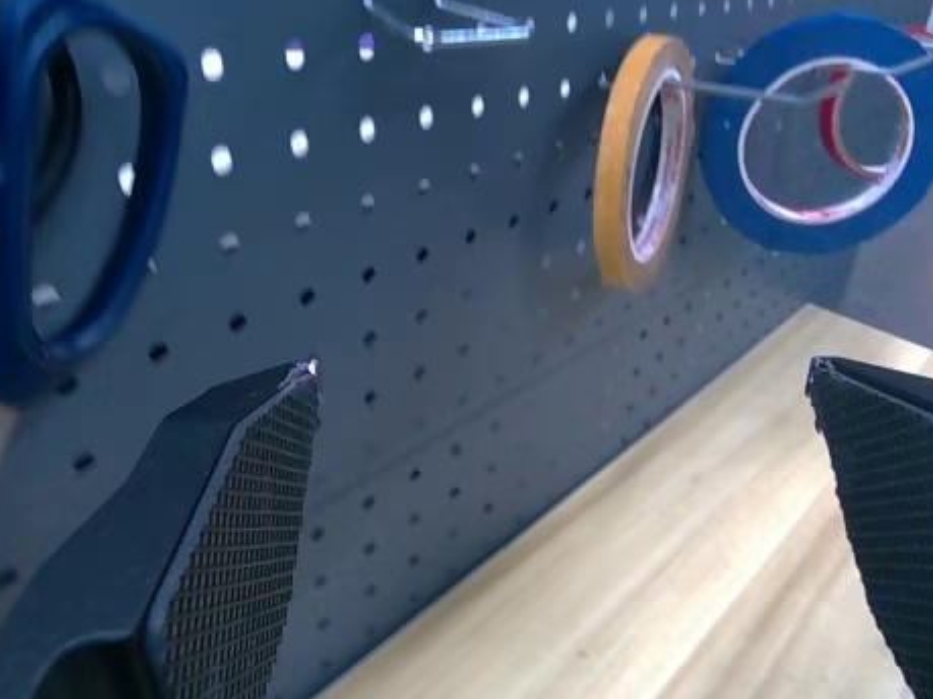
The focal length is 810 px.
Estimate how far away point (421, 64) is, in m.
0.231
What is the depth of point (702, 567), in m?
0.383
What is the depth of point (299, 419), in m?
0.098
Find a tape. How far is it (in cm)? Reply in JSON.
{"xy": [629, 242], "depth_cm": 29.2}
